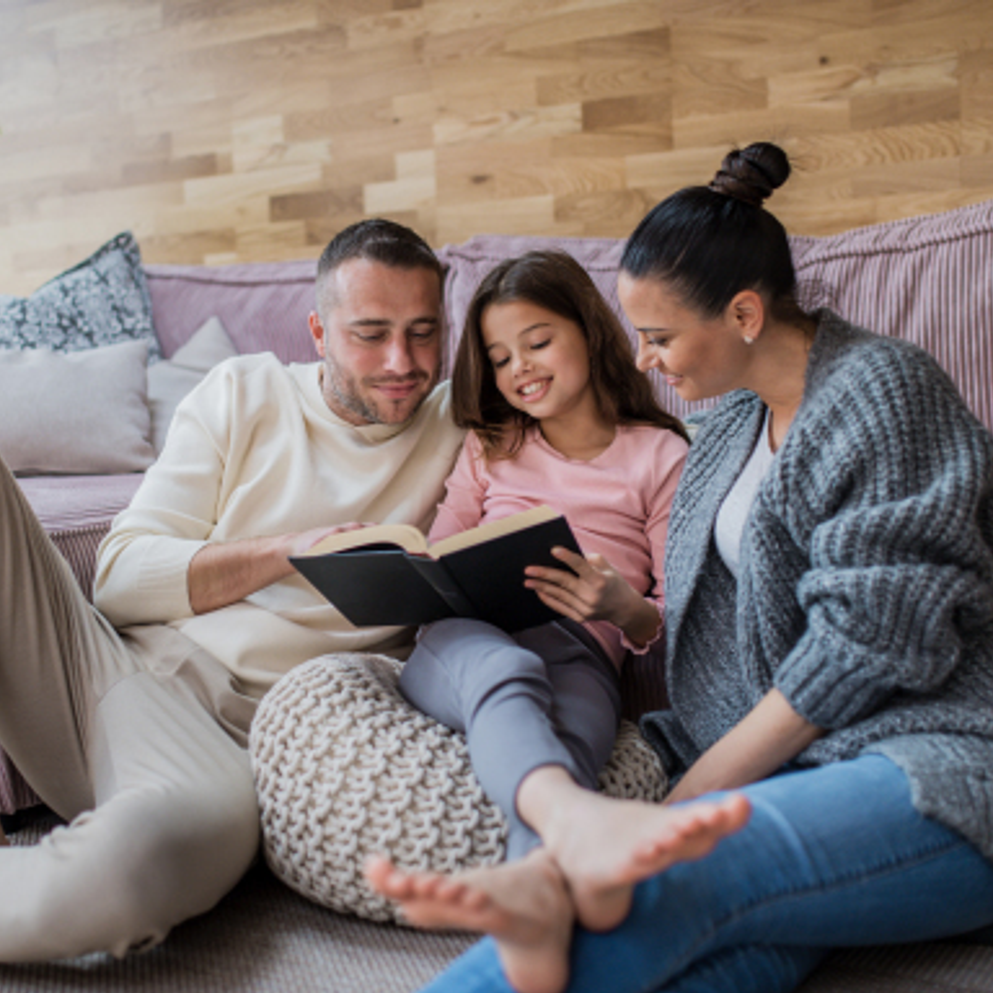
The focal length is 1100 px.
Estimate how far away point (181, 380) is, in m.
2.38
